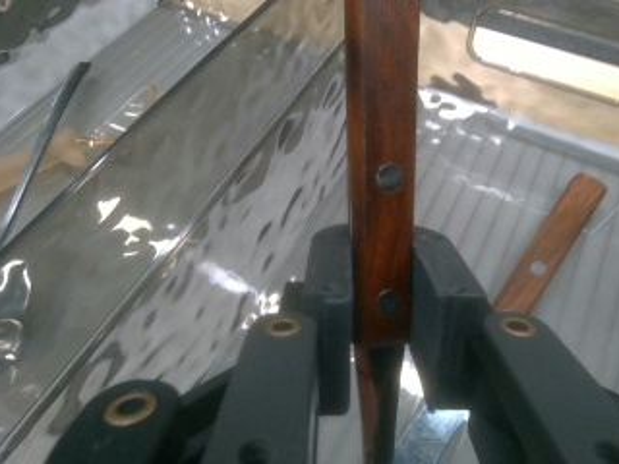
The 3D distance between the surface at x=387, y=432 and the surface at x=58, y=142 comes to 0.221 meters.
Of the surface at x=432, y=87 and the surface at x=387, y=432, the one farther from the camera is the surface at x=432, y=87.
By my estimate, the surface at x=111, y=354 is 0.185 meters from the camera.
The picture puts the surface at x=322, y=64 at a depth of 0.234 meters.
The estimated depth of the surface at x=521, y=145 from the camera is 0.221 meters.
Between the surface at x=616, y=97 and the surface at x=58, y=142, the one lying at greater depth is the surface at x=58, y=142.
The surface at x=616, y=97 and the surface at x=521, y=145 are 0.047 meters apart.
